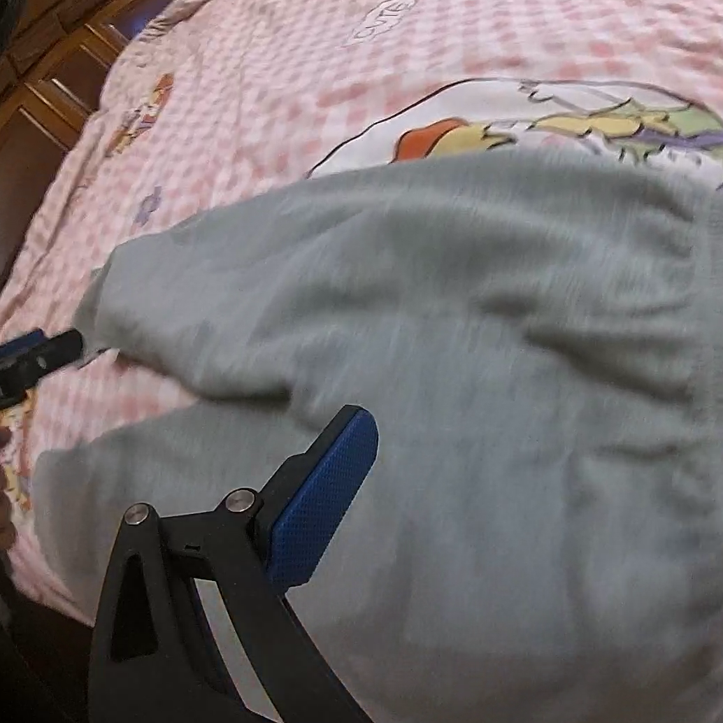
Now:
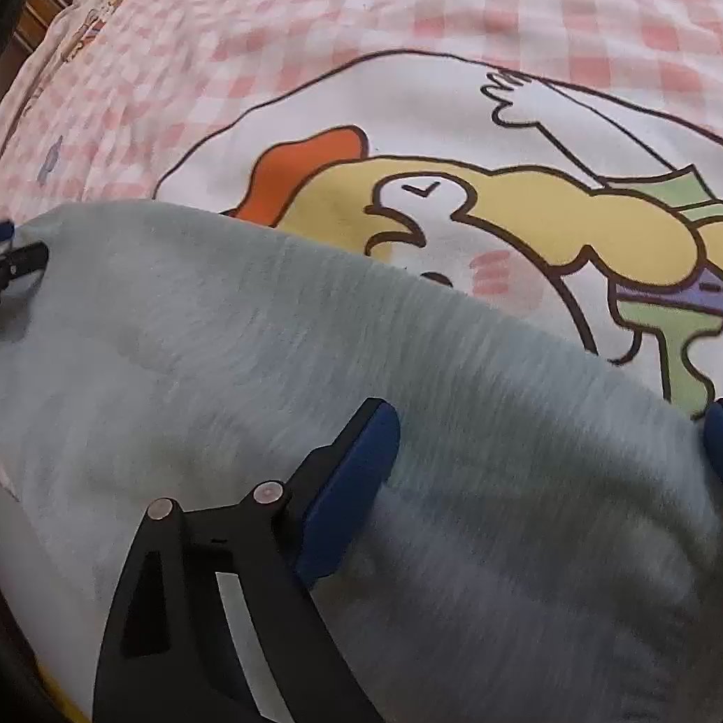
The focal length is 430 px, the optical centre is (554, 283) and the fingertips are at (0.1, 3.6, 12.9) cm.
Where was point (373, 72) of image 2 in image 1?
[454, 92]
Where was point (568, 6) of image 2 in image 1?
[548, 46]
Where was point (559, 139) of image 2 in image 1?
[564, 101]
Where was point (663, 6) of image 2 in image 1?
[599, 35]
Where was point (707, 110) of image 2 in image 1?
[632, 75]
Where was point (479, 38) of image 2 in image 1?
[506, 69]
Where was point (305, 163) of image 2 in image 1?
[434, 134]
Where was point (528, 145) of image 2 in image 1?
[549, 107]
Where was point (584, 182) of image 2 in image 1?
[581, 114]
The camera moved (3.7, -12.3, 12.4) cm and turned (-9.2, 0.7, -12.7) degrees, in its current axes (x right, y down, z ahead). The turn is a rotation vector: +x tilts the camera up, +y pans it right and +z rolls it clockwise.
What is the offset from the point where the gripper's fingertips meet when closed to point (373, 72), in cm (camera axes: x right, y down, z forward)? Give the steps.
Same point in image 1: (454, 92)
Lens distortion: too large to triangulate
Depth ~ 15.9 cm
Right of the camera ~ -7.9 cm
Down from the camera ~ -9.2 cm
Offset = (right, down, depth) - fingertips = (-7.9, -9.2, 15.9) - (0.1, 3.6, 12.9) = (-8.0, -12.8, 3.0) cm
If I closed now, would that point be between the fingertips? no
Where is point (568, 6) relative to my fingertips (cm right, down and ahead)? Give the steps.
Same point in image 1: (548, 46)
Lens distortion: too large to triangulate
Depth ~ 18.3 cm
Right of the camera ~ 0.7 cm
Down from the camera ~ -13.9 cm
Offset = (right, down, depth) - fingertips = (0.7, -13.9, 18.3) - (0.1, 3.6, 12.9) = (0.6, -17.5, 5.4) cm
If I closed now, would that point be between the fingertips? no
